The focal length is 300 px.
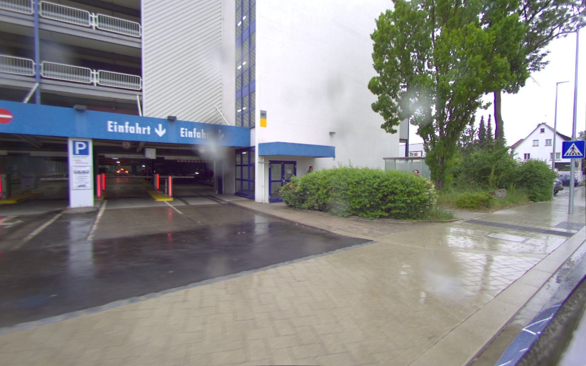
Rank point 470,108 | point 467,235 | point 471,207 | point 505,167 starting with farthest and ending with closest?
point 505,167 → point 470,108 → point 471,207 → point 467,235

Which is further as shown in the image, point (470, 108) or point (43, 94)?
point (43, 94)

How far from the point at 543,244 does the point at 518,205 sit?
33.4 feet

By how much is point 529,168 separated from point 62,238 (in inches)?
933

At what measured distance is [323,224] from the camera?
846 centimetres

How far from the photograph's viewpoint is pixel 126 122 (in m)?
12.2

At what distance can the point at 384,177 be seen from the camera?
30.6ft

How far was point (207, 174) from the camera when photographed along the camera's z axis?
109 feet

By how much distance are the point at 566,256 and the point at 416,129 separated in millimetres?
8403

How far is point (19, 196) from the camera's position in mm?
15336

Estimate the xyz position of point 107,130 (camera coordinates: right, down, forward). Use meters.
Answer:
(-7.02, -1.82, 11.72)

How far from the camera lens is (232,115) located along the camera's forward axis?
18.7 m

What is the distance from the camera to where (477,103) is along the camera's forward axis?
14.8 m

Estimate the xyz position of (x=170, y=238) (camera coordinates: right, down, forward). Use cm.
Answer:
(-622, 298, 1582)

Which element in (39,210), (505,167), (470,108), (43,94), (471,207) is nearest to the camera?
(39,210)

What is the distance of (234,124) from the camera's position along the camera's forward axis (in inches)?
725

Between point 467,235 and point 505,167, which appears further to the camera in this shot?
point 505,167

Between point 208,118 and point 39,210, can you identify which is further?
point 208,118

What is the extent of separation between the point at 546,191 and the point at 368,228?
18.1 m

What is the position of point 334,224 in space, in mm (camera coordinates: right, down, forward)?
(1295, 1234, 8612)

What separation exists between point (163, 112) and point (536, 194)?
2316 cm

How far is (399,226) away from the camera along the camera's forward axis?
8.45 metres

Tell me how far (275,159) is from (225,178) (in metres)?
5.68
